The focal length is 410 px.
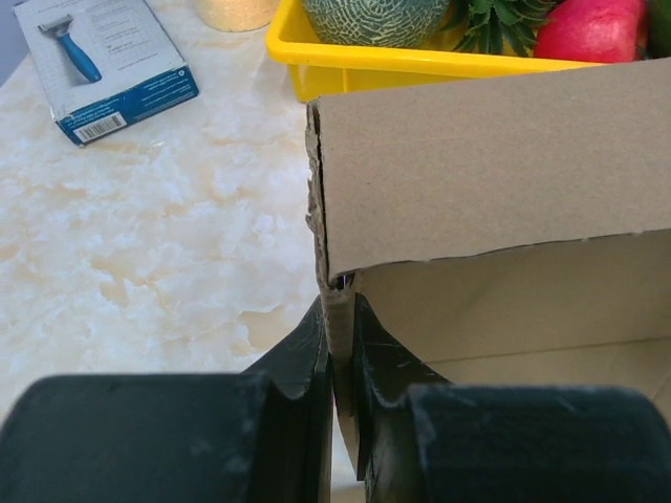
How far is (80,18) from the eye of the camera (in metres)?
0.381

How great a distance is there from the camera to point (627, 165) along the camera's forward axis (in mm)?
91

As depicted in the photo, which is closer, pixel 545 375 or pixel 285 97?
pixel 545 375

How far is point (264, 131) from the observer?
1.128 feet

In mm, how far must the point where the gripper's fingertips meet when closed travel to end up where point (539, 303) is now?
91

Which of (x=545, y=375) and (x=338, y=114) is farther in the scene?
(x=545, y=375)

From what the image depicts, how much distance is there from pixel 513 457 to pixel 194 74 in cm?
42.6

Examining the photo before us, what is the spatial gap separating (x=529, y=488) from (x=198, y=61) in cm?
44.3

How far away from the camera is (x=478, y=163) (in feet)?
0.307

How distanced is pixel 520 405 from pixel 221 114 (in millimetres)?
370

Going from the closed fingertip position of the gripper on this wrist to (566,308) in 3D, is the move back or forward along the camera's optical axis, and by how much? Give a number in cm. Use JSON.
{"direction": "forward", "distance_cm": 3.1}

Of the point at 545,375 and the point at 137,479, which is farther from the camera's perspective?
the point at 545,375

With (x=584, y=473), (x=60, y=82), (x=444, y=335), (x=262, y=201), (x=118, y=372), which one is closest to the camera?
(x=584, y=473)

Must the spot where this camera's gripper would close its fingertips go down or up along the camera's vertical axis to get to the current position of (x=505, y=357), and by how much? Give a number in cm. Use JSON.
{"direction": "down", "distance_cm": 3.1}

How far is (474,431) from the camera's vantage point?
3.1 cm

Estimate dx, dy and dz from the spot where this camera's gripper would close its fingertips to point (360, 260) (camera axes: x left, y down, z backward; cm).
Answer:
(-0.3, -1.7, 6.7)

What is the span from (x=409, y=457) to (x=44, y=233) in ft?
1.188

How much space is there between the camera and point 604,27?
0.271 m

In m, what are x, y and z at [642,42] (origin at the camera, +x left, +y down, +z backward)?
(-0.204, -0.142, -0.274)

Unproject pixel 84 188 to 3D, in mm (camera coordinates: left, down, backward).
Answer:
(207, -52, -327)

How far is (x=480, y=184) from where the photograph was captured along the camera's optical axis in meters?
0.090

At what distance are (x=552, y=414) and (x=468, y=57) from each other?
0.971 feet

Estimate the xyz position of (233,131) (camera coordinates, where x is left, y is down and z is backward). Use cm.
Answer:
(9.1, -10.2, -34.6)

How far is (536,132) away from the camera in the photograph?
9.8 cm

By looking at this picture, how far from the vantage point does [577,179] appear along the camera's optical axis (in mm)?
89

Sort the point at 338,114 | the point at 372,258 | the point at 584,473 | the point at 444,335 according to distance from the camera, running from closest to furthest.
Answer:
the point at 584,473 < the point at 372,258 < the point at 338,114 < the point at 444,335

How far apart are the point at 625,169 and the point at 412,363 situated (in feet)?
0.210
